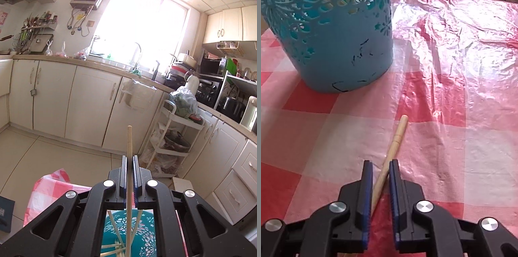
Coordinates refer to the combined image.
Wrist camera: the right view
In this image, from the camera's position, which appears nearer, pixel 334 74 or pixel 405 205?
pixel 405 205

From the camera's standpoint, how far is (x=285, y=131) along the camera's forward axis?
16.1cm

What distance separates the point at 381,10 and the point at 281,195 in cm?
15.5

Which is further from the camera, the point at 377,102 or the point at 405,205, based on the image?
the point at 377,102

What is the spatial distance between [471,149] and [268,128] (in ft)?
0.552

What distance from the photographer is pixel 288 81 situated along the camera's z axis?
0.664ft

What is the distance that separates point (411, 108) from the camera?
15.9 cm

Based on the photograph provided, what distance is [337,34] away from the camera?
13.1cm

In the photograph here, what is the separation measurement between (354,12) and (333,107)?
8.1cm

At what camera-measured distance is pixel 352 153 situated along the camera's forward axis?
0.141 metres

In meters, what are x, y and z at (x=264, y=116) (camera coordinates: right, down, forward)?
(-0.121, -0.010, 0.175)

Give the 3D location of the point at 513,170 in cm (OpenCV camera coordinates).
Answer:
(8.1, 2.8, 11.7)

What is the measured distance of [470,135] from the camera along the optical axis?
0.137m

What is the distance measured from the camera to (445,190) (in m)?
0.117

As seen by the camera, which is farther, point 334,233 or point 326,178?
point 326,178

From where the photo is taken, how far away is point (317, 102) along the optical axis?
0.579ft
